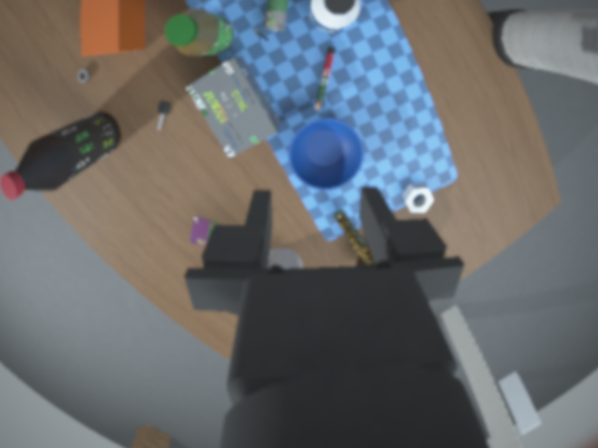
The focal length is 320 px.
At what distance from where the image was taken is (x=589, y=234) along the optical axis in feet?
4.350

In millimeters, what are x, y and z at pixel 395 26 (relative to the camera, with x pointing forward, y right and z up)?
(340, 127, 250)

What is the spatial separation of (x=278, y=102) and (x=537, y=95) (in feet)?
3.897

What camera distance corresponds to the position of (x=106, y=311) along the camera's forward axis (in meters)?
1.579

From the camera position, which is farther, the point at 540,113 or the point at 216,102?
the point at 540,113

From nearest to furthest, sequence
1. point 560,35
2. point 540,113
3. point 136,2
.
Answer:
point 560,35 → point 136,2 → point 540,113

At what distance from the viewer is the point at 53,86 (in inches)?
14.61

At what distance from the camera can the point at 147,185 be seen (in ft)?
1.513

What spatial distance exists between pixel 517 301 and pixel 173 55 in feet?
6.577

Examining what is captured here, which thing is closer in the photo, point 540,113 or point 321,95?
point 321,95

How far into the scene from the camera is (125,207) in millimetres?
482

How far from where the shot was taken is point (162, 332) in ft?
5.366

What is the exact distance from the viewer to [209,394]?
6.517 feet

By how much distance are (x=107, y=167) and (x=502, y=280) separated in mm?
1755

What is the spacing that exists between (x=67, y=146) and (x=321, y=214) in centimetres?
36.6

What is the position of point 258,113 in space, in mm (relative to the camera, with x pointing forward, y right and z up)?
(347, -47, 126)

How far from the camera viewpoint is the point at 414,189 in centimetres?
43.9
